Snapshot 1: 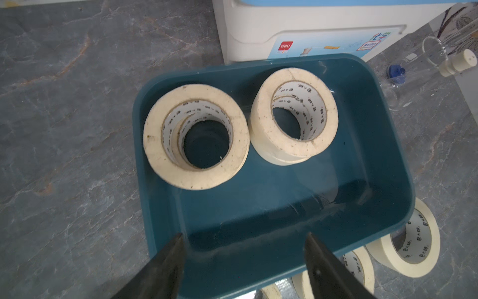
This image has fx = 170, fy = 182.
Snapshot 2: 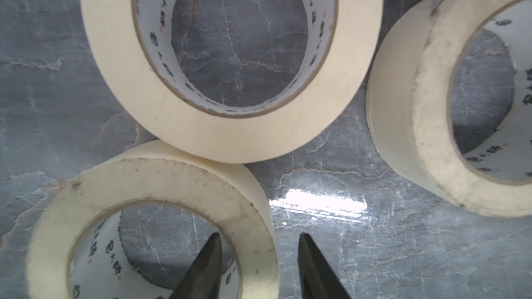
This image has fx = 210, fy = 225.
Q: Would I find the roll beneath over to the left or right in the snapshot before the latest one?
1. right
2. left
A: 1.
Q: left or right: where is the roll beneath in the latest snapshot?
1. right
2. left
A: 1.
